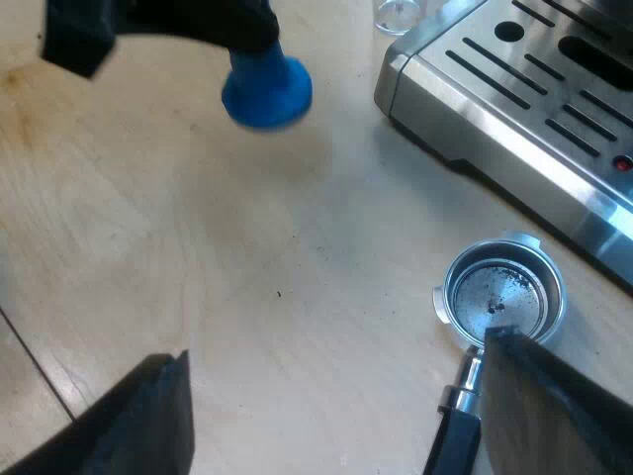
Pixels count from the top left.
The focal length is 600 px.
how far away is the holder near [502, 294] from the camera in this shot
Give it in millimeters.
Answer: Around 320 mm.
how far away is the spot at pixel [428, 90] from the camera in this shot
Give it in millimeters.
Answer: Around 381 mm.
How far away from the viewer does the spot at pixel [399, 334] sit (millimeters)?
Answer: Around 363 mm.
